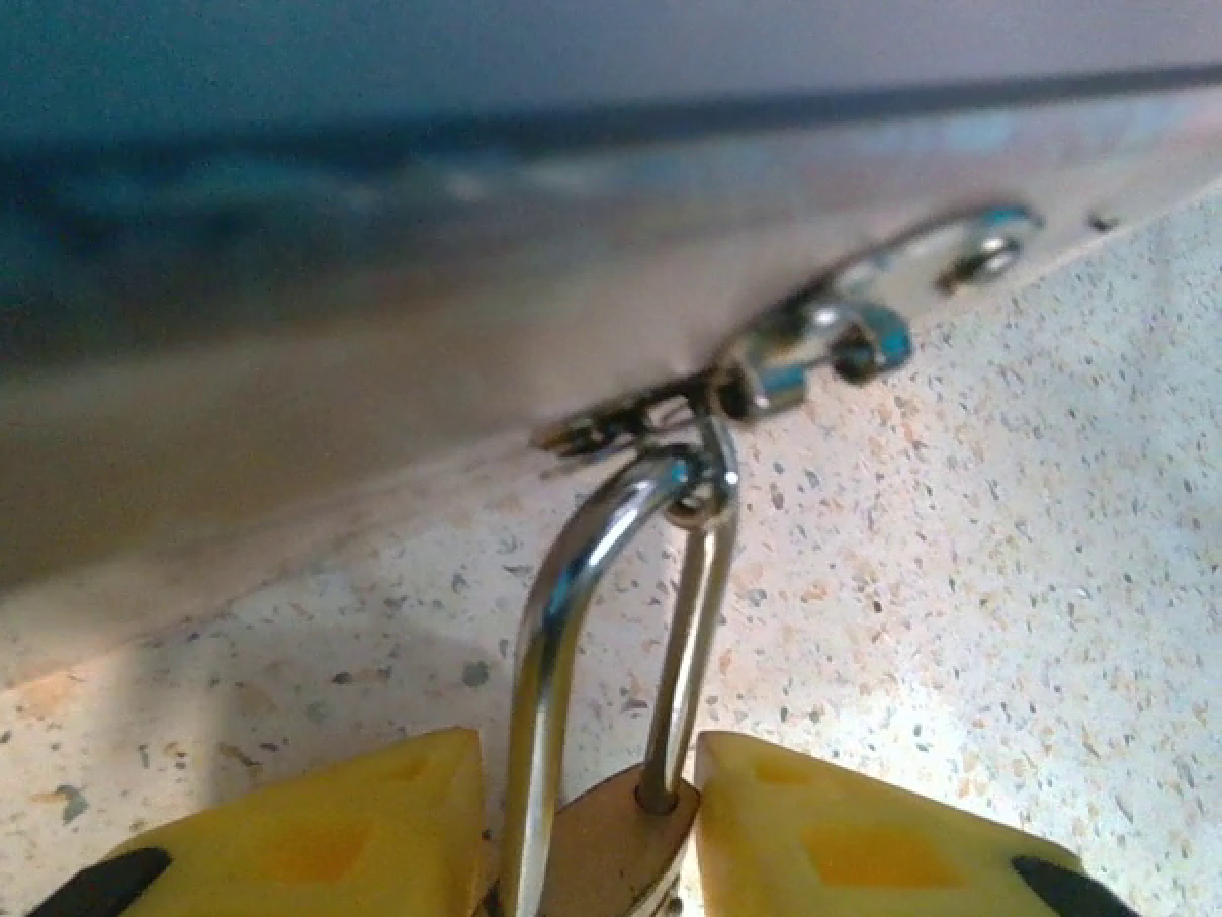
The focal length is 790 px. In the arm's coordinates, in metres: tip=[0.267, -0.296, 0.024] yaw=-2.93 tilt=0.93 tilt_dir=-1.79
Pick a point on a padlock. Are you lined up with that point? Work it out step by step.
Padlock: pixel (583, 879)
Where the gripper would land if it went straight down: (538, 773)
Gap right in the picture ≈ 0.000 m
Gap up in the picture ≈ -0.011 m
Picture right, in the arm's axes = (cos(yaw), sin(yaw)) = (cos(-2.93), sin(-2.93)) = (-0.978, -0.210)
Picture up, in the arm's axes = (-sin(yaw), cos(yaw)) = (0.210, -0.978)
Move = gap right × picture right + gap up × picture up = 0.000 × (-0.978, -0.210) + (-0.011) × (0.210, -0.978) = (-0.002, 0.011) m
New position = tip + move = (0.267, -0.296) + (-0.002, 0.011) = (0.265, -0.285) m
Distance to move = √((-0.002)² + 0.011²) = 0.011 m
Lined up (within 0.02 m)? 0.011 < 0.02, so yes
